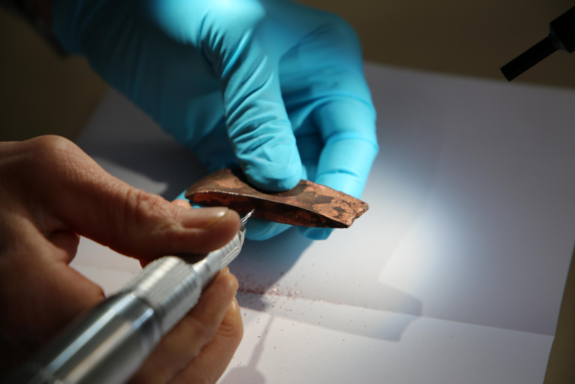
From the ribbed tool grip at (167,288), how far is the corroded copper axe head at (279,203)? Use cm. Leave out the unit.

7.1

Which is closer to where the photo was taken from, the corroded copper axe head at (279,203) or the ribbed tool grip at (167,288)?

ribbed tool grip

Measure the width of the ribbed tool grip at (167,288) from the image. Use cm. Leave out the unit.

2.0

